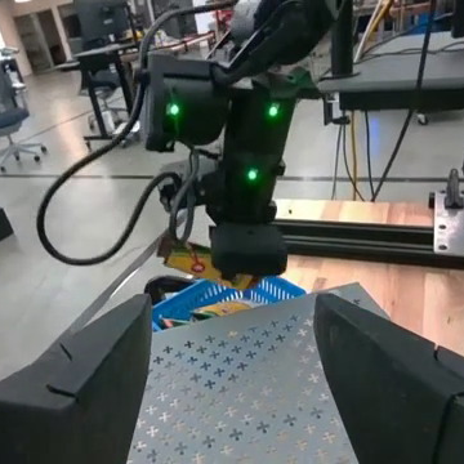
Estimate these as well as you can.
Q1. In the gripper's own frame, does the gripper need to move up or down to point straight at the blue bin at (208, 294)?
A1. down

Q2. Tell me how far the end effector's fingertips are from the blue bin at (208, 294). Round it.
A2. 0.42 metres

